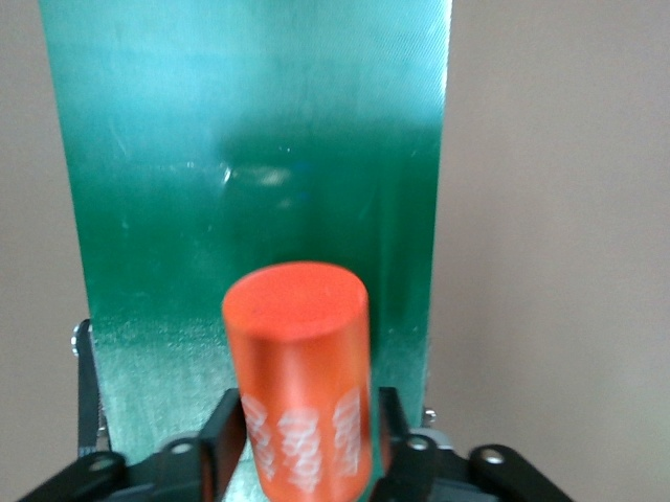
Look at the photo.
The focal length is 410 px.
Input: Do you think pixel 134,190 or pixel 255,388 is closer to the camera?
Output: pixel 255,388
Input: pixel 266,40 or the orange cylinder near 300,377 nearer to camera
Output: the orange cylinder near 300,377
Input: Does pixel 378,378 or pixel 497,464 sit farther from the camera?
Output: pixel 378,378
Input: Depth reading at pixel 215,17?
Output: ~14.2 centimeters
